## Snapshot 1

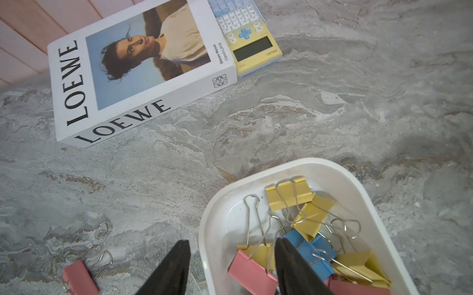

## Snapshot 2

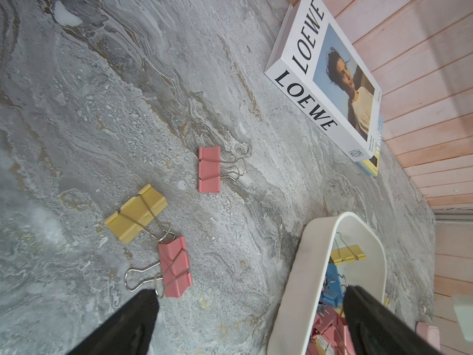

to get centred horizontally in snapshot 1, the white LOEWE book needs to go right.
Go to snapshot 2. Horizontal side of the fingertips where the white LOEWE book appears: right
